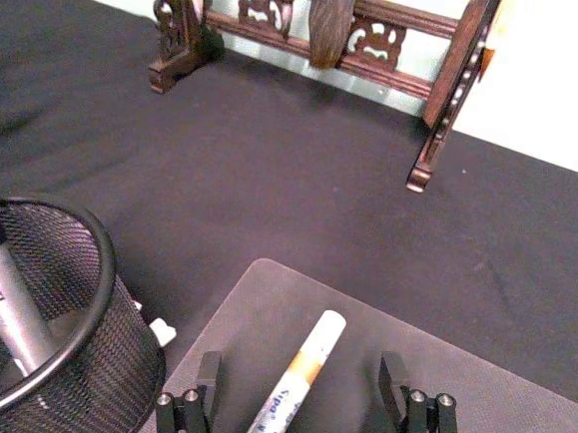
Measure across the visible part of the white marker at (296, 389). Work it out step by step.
Real size ≈ 1.5 cm
Opposite edges: (280, 379), (305, 395)
Size in pixels = √((305 − 280)² + (395 − 379)²) = 30 px
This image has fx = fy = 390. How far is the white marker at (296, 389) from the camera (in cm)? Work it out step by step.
Distance from the camera = focal length × real size ÷ size in pixels = 390 × 1.5 ÷ 30 = 19.5 cm
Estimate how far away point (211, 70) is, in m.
0.40
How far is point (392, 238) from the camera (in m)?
0.28
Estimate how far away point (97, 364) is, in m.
0.14
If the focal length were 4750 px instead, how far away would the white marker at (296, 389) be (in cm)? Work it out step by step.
Distance from the camera = focal length × real size ÷ size in pixels = 4750 × 1.5 ÷ 30 = 237.5 cm
